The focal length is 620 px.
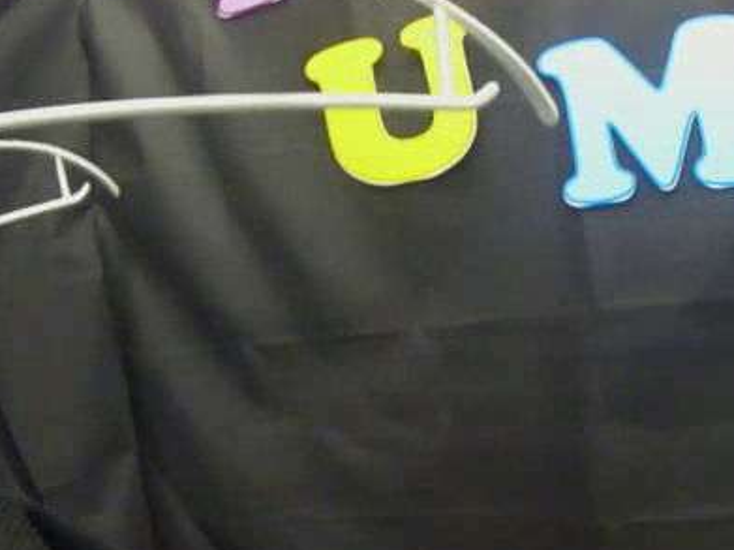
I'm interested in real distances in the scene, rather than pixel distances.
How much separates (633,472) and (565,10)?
801 mm

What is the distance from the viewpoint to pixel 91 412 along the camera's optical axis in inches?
38.96

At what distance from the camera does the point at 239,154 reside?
1.030 m

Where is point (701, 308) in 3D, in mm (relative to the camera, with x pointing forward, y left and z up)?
(736, -459, -43)

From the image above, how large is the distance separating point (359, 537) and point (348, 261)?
20.99 inches

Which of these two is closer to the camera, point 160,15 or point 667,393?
point 667,393

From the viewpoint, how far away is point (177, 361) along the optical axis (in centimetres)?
106.8

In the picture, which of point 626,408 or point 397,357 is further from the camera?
point 397,357

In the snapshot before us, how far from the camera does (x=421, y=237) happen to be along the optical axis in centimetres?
90.4

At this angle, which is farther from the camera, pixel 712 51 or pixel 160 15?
pixel 160 15

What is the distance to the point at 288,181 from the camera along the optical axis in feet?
3.263

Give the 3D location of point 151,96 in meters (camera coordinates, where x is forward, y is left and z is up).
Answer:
(1.072, 0.416, 0.401)

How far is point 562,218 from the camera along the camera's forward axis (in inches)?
32.25

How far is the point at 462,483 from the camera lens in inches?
34.31

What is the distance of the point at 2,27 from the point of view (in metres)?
0.908

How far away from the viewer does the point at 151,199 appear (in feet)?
3.471

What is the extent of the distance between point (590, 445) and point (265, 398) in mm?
543

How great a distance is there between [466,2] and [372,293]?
0.568 m

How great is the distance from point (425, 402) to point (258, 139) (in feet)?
1.892

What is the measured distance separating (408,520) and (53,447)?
2.055ft

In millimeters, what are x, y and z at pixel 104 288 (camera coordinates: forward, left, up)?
(1066, 498, -19)
